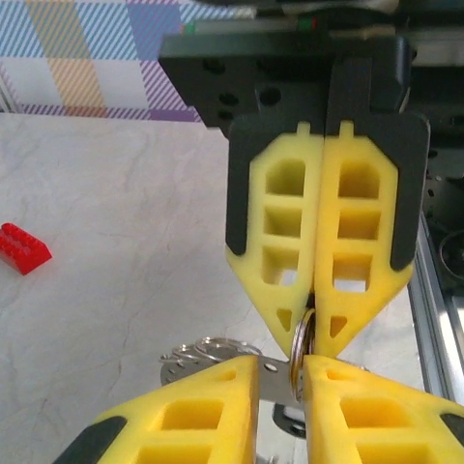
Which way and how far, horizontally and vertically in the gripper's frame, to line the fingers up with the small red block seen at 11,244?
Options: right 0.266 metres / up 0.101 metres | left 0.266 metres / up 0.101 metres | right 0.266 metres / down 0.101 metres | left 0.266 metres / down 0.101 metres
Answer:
left 0.266 metres / down 0.101 metres
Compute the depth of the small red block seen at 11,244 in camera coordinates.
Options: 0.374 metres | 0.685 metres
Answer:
0.374 metres
